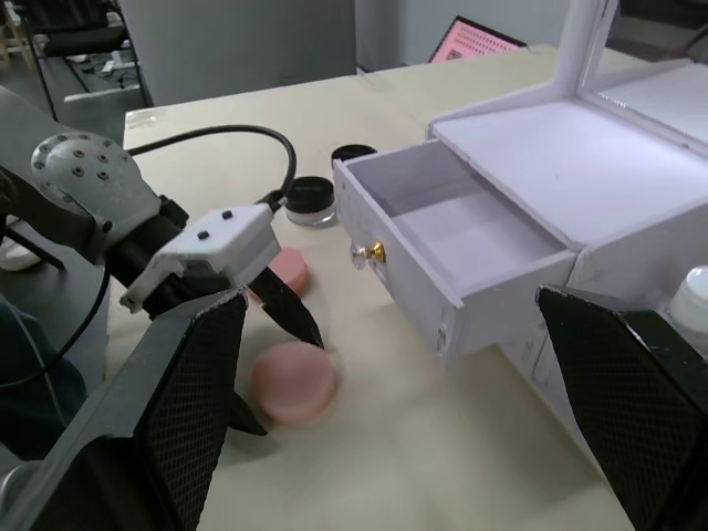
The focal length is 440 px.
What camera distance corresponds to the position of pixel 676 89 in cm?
33.3

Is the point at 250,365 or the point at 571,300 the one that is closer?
the point at 571,300

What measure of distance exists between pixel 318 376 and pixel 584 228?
0.595 ft

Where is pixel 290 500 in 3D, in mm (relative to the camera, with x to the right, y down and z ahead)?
(-35, 132, 238)

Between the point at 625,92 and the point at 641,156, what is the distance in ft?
0.35

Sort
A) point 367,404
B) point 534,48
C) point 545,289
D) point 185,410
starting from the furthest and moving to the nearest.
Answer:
1. point 534,48
2. point 367,404
3. point 545,289
4. point 185,410

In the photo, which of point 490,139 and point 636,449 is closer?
point 636,449

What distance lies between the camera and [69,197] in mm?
233

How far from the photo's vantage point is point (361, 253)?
0.818ft

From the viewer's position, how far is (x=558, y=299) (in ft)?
0.30

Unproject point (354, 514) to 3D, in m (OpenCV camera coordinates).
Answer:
(0.000, 0.135, 0.231)

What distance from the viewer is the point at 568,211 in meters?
0.23

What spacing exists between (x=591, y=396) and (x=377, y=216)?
16.9 cm

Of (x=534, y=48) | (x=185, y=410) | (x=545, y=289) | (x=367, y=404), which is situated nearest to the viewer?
(x=185, y=410)

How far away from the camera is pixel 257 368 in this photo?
29.0 cm

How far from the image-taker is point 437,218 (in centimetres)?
29.8

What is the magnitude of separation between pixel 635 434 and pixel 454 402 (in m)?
0.22

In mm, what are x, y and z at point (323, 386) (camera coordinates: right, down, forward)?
(-20, 81, 282)

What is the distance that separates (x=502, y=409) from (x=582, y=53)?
0.26m

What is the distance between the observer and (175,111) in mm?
676

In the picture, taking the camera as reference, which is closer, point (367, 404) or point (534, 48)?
point (367, 404)

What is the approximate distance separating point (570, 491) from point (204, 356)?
0.24 m

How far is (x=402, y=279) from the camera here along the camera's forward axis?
9.08 inches
